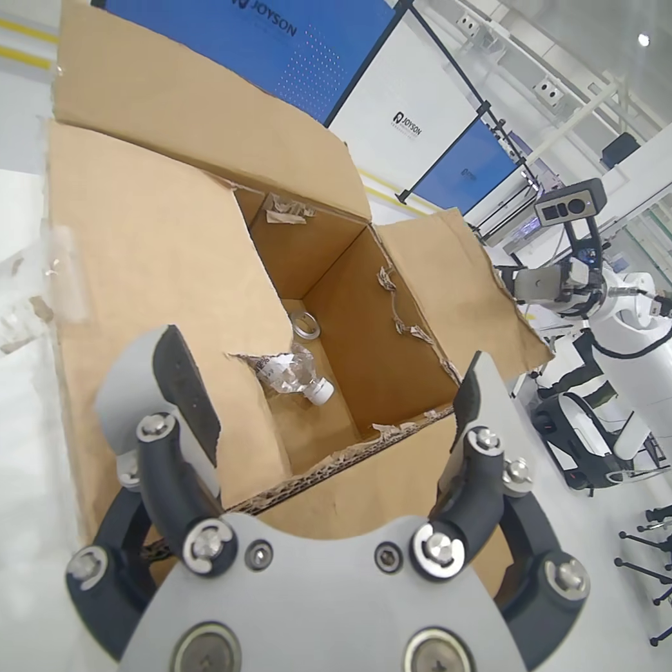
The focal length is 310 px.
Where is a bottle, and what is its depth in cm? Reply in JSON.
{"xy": [288, 372], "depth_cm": 33.6}
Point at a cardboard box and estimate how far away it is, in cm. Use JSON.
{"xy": [160, 138], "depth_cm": 20.9}
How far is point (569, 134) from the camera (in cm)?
472.3
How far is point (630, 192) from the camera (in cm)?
393.1
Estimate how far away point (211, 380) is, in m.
0.148
